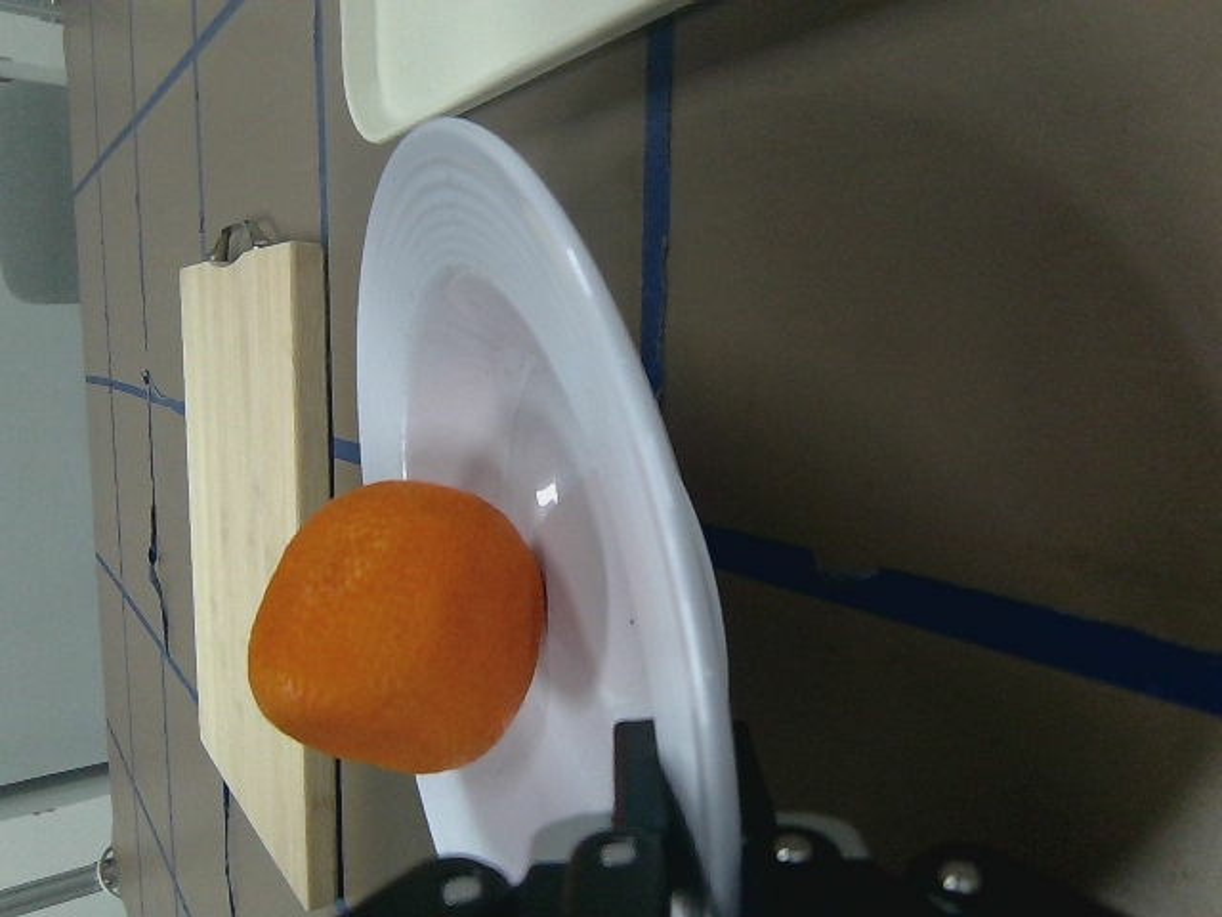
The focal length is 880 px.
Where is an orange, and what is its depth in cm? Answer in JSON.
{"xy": [396, 631], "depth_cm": 19.4}
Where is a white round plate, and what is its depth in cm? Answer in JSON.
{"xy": [503, 390], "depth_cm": 22.9}
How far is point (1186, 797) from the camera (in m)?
0.126
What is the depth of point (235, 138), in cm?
50.5
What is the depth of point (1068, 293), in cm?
13.6
